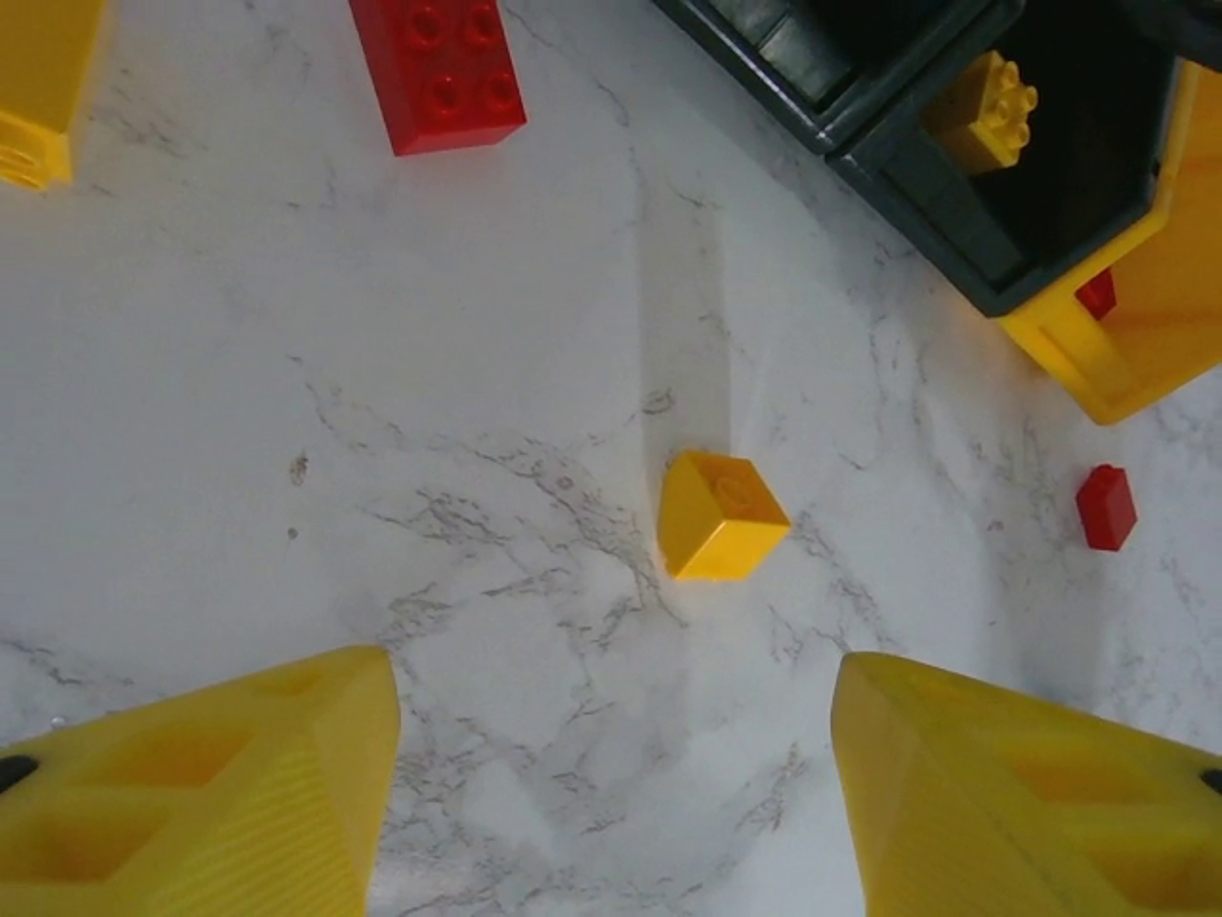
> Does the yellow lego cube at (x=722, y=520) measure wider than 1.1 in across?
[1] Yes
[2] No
[1] Yes
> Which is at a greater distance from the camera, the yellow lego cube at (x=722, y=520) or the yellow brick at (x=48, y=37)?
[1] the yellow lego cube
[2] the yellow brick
[1] the yellow lego cube
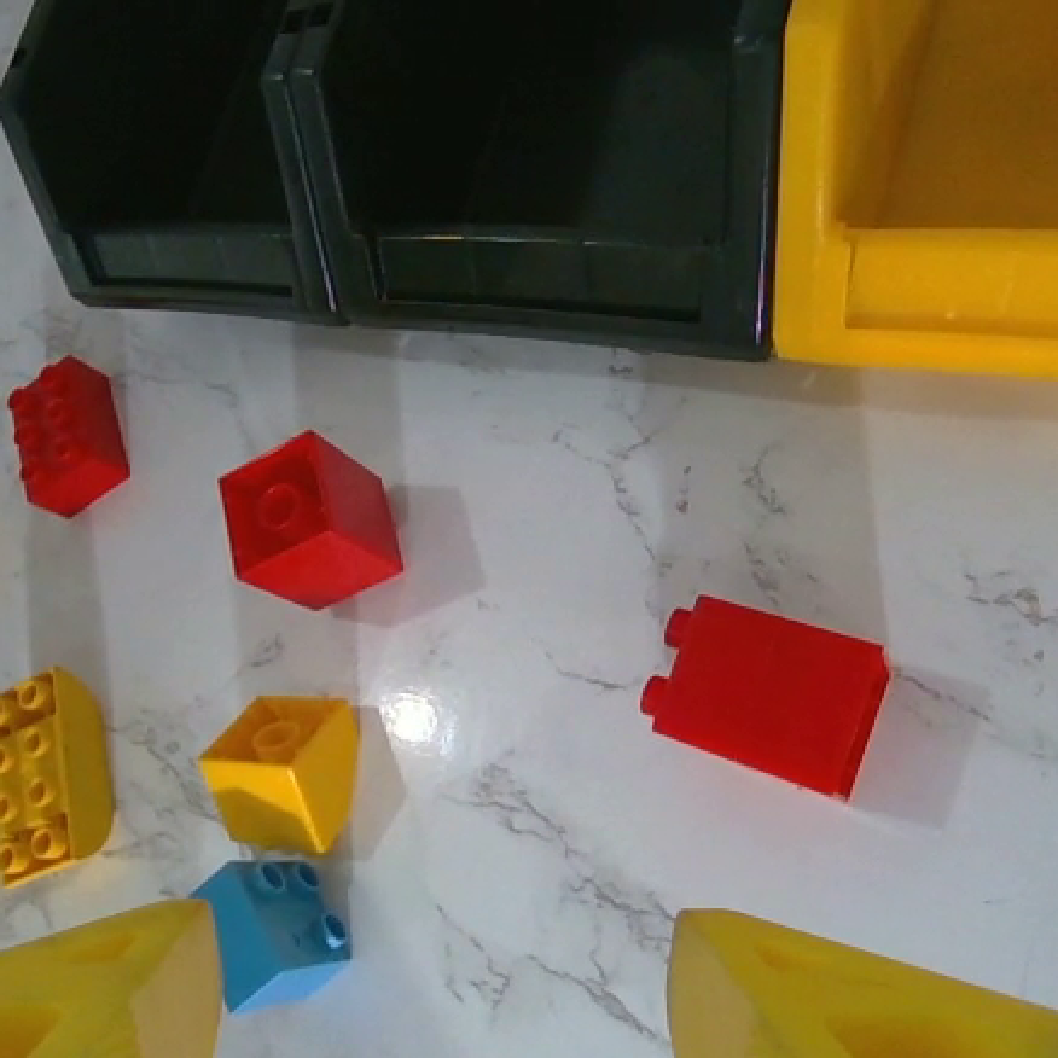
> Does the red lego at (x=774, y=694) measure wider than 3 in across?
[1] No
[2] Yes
[1] No
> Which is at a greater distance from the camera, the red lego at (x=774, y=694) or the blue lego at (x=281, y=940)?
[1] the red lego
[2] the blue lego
[2] the blue lego
